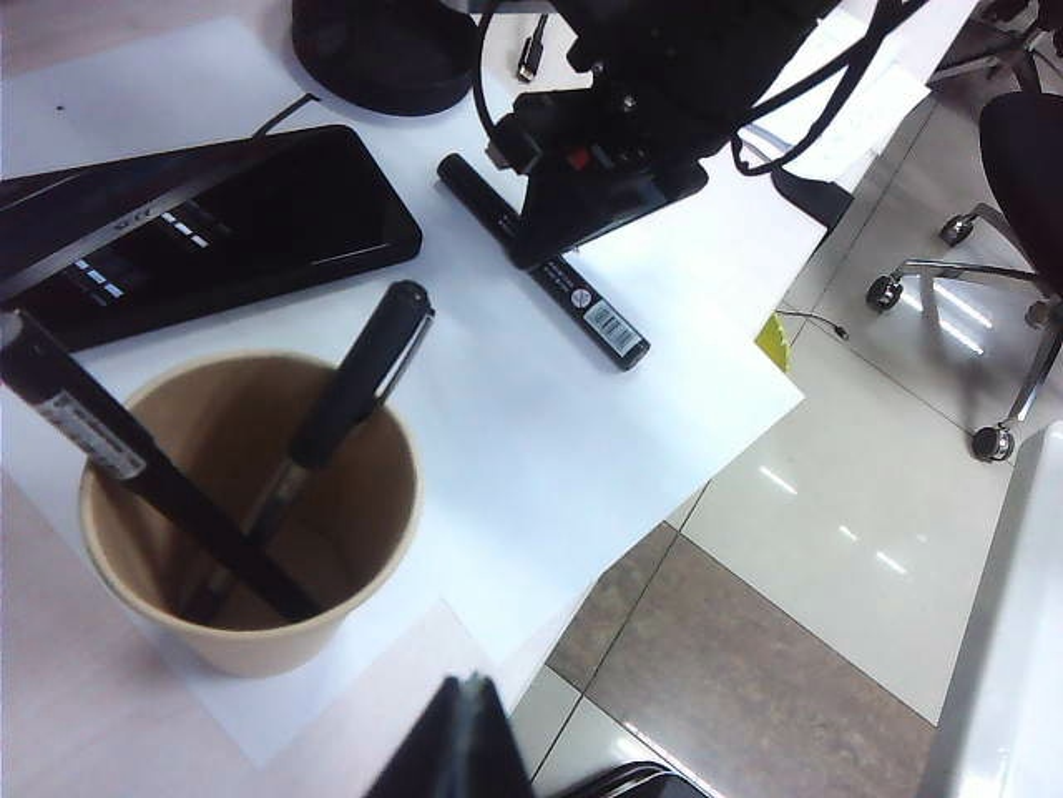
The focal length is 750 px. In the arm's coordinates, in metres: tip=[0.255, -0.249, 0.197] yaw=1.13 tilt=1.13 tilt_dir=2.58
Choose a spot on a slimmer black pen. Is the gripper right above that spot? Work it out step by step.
Slimmer black pen: at (39, 369)
Where the gripper would land: below the image
Error right in the image ≈ -0.084 m
Error up in the image ≈ 0.065 m
Image right, in the arm's axes = (cos(yaw), sin(yaw)) = (cos(1.13), sin(1.13)) = (0.427, 0.904)
Image up, in the arm's axes = (-sin(yaw), cos(yaw)) = (-0.904, 0.427)
Move = error right × image right + error up × image up = -0.084 × (0.427, 0.904) + 0.065 × (-0.904, 0.427) = (-0.095, -0.048) m
New position = tip + move = (0.255, -0.249) + (-0.095, -0.048) = (0.160, -0.297) m
Length of the move = √((-0.095)² + (-0.048)²) = 0.106 m
Lined up (within 0.02 m)? 0.106 ≥ 0.02, so no
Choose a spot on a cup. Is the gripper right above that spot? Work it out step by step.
Cup: at (223, 416)
Where the gripper would land: below the image
Error right in the image ≈ -0.060 m
Error up in the image ≈ 0.091 m
Image right, in the arm's axes = (cos(yaw), sin(yaw)) = (cos(1.13), sin(1.13)) = (0.427, 0.904)
Image up, in the arm's axes = (-sin(yaw), cos(yaw)) = (-0.904, 0.427)
Move = error right × image right + error up × image up = -0.060 × (0.427, 0.904) + 0.091 × (-0.904, 0.427) = (-0.108, -0.015) m
New position = tip + move = (0.255, -0.249) + (-0.108, -0.015) = (0.147, -0.264) m
Length of the move = √((-0.108)² + (-0.015)²) = 0.109 m
Lined up (within 0.02 m)? 0.109 ≥ 0.02, so no
